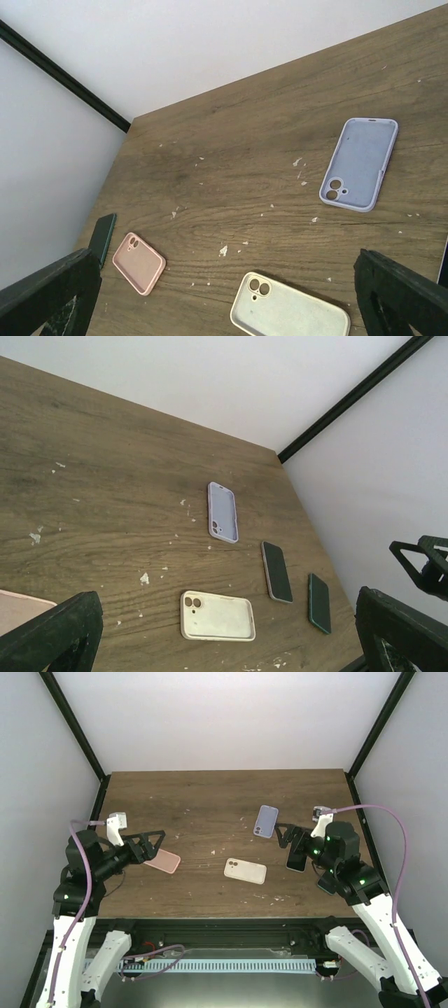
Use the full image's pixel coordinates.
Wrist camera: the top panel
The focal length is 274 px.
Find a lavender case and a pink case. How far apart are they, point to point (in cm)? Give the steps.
Lavender case: pixel (358, 163), depth ≈ 40.6 cm
Pink case: pixel (138, 262), depth ≈ 56.1 cm
Offset across the image ≈ 42.7 cm
Depth offset = 56.1 - 40.6 = 15.5 cm
Straight-line distance = √(offset across the image² + depth offset²) = √(42.7² + 15.5²) = 45.4 cm
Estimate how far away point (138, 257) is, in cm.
57.0
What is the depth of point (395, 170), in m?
0.38
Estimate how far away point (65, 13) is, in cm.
64.1
